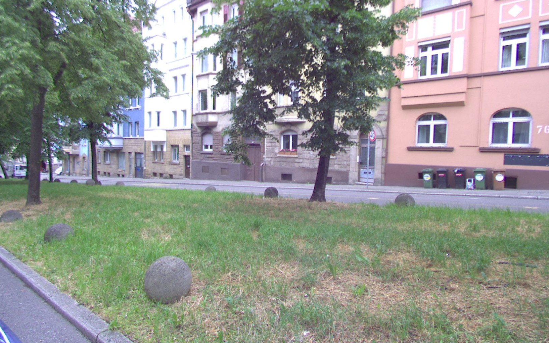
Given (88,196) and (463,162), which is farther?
(463,162)

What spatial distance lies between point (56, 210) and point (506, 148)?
17168 mm

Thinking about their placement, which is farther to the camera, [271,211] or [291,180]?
[291,180]

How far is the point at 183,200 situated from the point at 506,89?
46.7ft

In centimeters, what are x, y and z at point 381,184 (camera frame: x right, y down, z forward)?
(579, 70, 1839)

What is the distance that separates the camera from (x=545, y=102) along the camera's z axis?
13810 mm

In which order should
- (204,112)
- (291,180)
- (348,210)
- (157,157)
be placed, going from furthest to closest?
(157,157) → (204,112) → (291,180) → (348,210)

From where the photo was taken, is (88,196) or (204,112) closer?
(88,196)

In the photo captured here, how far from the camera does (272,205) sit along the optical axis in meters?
8.70

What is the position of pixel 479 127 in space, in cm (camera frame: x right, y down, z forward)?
(927, -196, 1536)

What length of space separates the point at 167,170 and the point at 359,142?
91.0 ft

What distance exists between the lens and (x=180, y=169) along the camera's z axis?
1225 inches

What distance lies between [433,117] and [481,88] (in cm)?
534

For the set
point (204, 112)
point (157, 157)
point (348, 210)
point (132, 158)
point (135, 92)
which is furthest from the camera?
point (132, 158)

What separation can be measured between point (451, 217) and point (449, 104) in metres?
11.6

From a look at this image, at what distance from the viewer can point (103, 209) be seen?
349 inches

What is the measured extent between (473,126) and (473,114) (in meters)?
0.50

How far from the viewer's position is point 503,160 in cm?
1483

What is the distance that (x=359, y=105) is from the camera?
7483 mm

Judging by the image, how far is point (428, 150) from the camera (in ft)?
55.3

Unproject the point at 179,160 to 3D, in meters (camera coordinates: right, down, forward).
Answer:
(-9.74, -1.11, 33.83)

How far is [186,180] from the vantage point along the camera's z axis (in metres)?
30.6

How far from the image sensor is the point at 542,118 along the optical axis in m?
13.9
